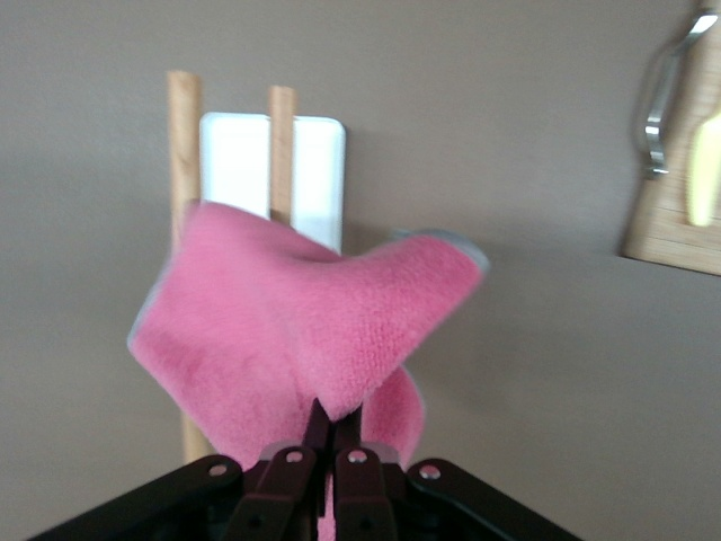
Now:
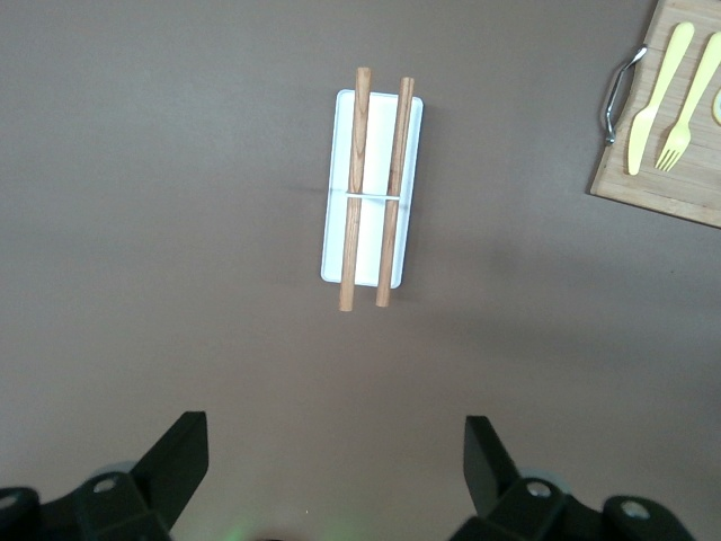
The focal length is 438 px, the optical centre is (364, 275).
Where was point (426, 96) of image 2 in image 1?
[349, 116]
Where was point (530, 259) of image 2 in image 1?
[535, 362]
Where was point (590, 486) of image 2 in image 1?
out of view
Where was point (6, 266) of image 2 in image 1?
out of view
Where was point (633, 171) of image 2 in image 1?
[699, 220]
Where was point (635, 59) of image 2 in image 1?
[693, 34]
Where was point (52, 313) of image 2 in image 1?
out of view
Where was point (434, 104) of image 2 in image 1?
[364, 127]
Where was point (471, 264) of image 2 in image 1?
[442, 374]
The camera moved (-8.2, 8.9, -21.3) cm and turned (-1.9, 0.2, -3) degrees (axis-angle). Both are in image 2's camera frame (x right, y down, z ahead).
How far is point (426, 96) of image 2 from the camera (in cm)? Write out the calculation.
Match in image 1: (349, 116)
Lens distortion: small
Corrected for the turn = (349, 116) rotated by (1.9, -0.2, 3) degrees = (356, 99)
Shift in x = 356 - 426 = -70 px
Pixels from centre = 356 - 364 = -8 px
Depth = (focal length * move right - pixels from centre * move ahead) / shift = (438 * (-8.2) - (-8) * (-21.3)) / (-70) = (-3591.6 - 170.4) / (-70) = -3762 / (-70) = 53.7 cm
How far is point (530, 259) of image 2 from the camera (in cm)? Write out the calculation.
Match in image 1: (535, 362)
Lens distortion: small
Corrected for the turn = (535, 362) rotated by (1.9, -0.2, 3) degrees = (528, 356)
Shift in y = 356 - 259 = 97 px
Pixels from centre = 356 - 275 = 81 px
Depth = (focal length * move down - pixels from centre * move ahead) / shift = (438 * 8.9 - 81 * (-21.3)) / 97 = (3898.2 - (-1725.3)) / 97 = 5623.5 / 97 = 58.0 cm
